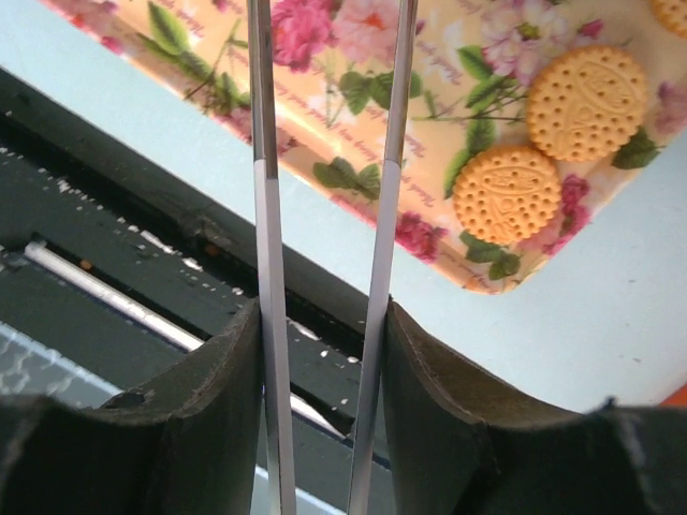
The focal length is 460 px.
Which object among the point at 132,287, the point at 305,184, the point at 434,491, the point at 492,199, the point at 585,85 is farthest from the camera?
the point at 132,287

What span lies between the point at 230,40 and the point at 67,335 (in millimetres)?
214

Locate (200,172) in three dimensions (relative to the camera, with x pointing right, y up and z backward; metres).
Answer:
(-0.076, 0.045, -0.242)

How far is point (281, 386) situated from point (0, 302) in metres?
0.257

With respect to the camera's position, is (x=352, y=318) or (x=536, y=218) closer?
(x=536, y=218)

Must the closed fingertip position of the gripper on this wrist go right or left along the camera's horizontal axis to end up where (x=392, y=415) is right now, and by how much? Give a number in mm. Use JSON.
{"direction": "right", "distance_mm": 18}

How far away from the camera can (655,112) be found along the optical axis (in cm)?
20.2

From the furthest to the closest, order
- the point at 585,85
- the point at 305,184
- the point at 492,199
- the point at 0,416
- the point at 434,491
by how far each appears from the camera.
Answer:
the point at 305,184 → the point at 492,199 → the point at 585,85 → the point at 434,491 → the point at 0,416

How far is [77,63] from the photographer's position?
22.4 centimetres

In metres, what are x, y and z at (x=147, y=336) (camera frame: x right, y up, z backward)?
(-0.123, -0.049, -0.286)

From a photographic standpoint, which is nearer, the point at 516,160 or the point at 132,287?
the point at 516,160

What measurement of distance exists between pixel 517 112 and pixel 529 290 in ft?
0.313

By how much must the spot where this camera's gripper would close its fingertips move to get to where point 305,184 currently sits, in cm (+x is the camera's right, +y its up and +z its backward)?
(-1.3, 5.5, -8.9)

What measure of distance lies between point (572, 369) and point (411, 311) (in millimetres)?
100

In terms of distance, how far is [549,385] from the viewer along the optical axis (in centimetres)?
27.7

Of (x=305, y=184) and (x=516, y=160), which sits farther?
(x=305, y=184)

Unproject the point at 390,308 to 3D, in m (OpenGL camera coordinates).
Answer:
(0.014, -0.015, -0.136)

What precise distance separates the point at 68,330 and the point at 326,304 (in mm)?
169

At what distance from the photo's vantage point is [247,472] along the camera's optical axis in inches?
3.92

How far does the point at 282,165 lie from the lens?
219 millimetres

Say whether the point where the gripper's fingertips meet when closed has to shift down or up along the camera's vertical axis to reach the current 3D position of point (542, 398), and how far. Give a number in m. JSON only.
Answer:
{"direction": "down", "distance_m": 0.068}

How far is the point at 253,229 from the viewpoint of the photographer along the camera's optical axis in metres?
0.257

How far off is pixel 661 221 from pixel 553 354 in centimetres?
9.0

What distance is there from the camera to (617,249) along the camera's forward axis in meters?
0.237

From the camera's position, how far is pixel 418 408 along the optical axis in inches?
3.27

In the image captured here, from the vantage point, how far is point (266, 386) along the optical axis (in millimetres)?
127

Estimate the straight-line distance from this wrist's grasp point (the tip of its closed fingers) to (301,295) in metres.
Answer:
0.127
